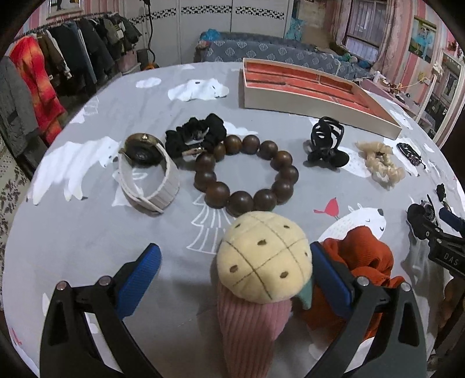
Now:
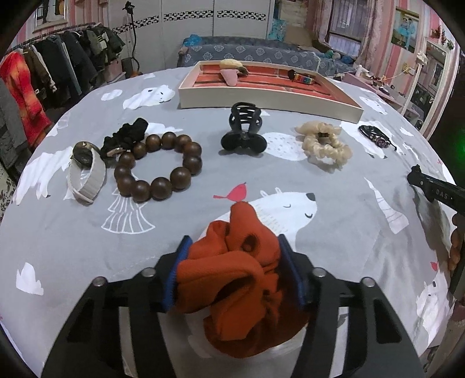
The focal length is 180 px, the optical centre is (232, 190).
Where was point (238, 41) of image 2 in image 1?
[256, 38]
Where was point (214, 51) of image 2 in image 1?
[237, 48]
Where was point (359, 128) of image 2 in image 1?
[397, 145]
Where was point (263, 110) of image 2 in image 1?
hidden
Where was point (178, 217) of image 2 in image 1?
hidden
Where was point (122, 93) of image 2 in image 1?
[162, 82]
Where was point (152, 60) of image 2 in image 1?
[168, 52]
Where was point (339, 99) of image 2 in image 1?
[377, 113]
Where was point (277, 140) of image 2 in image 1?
hidden
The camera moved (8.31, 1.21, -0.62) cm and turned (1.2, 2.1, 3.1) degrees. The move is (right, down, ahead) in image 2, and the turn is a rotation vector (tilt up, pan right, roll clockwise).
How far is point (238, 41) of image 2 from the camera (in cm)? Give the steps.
Same point in image 1: (256, 38)
Lens distortion: too large to triangulate
Estimated depth ≈ 225.7 cm
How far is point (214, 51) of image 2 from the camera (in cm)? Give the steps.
Same point in image 1: (237, 48)
Lens distortion: too large to triangulate
Estimated depth ≈ 114.8 cm
